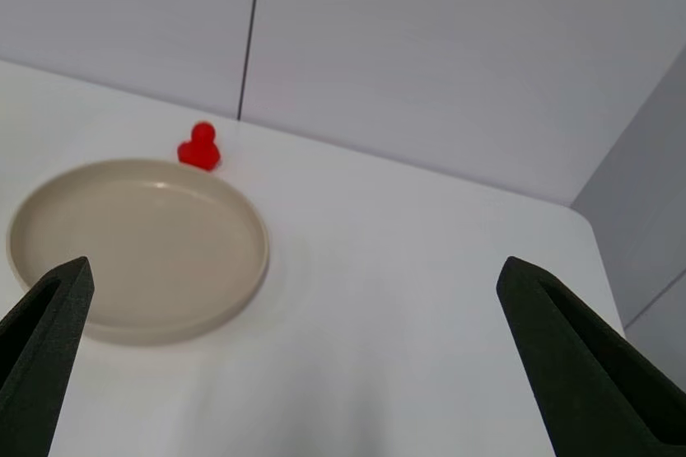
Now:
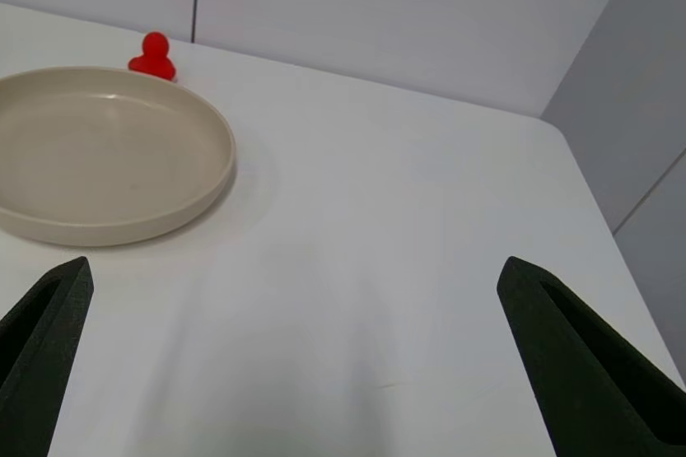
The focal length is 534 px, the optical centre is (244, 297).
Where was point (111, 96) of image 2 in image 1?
[160, 185]
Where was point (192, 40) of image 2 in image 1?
[238, 118]
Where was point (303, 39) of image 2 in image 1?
[343, 122]
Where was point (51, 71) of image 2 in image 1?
[109, 162]
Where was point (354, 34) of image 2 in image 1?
[392, 121]
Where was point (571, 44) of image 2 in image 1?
[603, 141]
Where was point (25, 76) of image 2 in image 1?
[85, 168]
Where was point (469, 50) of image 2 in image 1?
[503, 140]
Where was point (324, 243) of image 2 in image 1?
[346, 342]
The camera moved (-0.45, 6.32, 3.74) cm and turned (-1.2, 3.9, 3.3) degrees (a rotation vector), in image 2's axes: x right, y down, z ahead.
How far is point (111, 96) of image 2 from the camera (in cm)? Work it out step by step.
Same point in image 1: (160, 185)
Lens distortion: small
Without the rotation = (160, 185) rotated by (1.2, -3.9, -3.3) degrees = (115, 178)
Disparity in y = 178 - 96 = 82 px
Pixels from centre = 178 - 297 = -119 px
Depth = (focal length * move down - pixels from centre * move ahead) / disparity = (534 * 6.32 - (-119) * 3.74) / 82 = (3374.88 - (-445.06)) / 82 = 3819.94 / 82 = 46.6 cm
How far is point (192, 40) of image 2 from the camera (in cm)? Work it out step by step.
Same point in image 1: (238, 118)
Lens distortion: small
Without the rotation = (238, 118) rotated by (1.2, -3.9, -3.3) degrees = (191, 106)
Disparity in y = 106 - 40 = 66 px
Pixels from centre = 106 - 297 = -191 px
Depth = (focal length * move down - pixels from centre * move ahead) / disparity = (534 * 6.32 - (-191) * 3.74) / 66 = (3374.88 - (-714.34)) / 66 = 4089.22 / 66 = 62.0 cm
